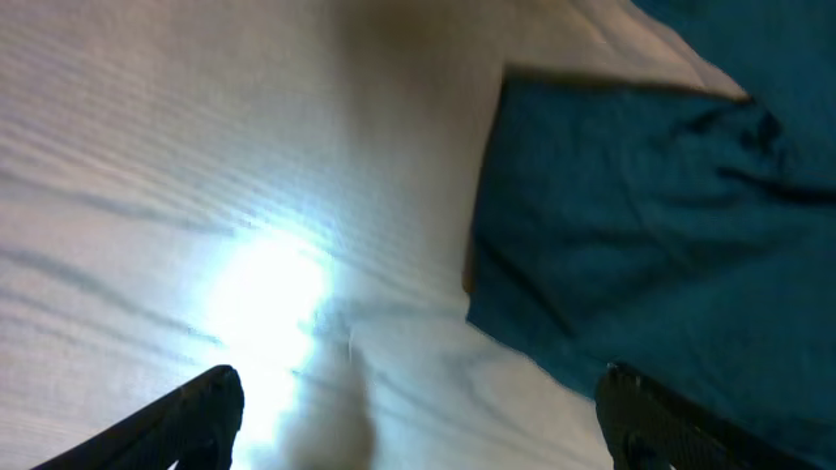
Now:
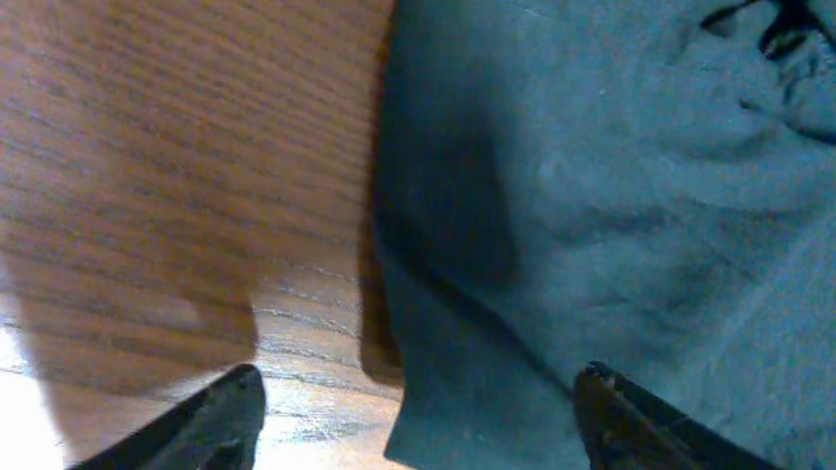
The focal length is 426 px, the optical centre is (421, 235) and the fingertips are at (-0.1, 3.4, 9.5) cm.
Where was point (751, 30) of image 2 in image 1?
[733, 128]
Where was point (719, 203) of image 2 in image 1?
[692, 233]
